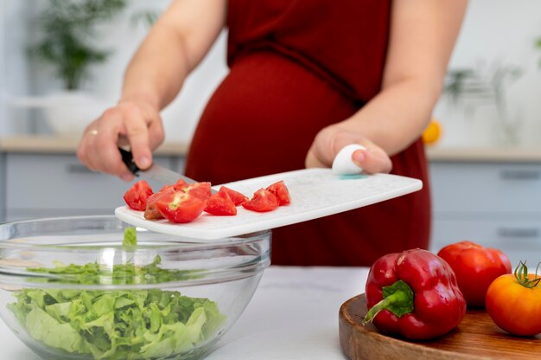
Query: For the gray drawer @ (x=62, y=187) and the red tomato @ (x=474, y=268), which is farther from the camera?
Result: gray drawer
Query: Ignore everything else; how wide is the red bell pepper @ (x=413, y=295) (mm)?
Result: 79
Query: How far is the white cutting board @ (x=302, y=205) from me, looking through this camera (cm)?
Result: 104.9
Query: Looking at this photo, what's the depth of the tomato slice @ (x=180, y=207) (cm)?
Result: 98.1
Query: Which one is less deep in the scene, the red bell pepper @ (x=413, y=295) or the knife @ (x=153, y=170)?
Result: red bell pepper
